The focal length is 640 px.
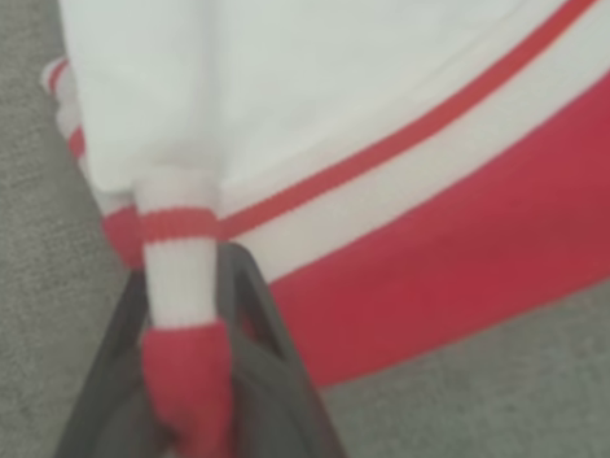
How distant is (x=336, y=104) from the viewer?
0.11m

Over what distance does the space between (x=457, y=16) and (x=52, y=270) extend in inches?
3.18

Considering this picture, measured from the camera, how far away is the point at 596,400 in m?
0.12

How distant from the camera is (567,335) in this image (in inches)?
4.59

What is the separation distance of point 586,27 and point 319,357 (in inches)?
2.76

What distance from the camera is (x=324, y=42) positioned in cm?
10.7

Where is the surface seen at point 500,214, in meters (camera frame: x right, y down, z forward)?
(0.030, -0.002, 0.107)

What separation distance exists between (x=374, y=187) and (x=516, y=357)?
0.04 metres

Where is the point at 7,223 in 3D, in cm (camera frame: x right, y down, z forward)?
(-5.1, -0.1, 10.3)

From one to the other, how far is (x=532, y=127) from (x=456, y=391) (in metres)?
0.05

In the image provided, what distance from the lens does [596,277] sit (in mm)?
115

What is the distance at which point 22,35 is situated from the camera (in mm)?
107

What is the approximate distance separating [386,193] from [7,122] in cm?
6.6

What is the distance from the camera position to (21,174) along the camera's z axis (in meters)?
0.10

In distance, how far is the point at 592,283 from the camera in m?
0.12

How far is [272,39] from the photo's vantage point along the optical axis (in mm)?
106

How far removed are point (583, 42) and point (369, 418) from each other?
0.236 feet

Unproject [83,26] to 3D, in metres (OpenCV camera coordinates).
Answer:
(-0.038, -0.035, 0.106)
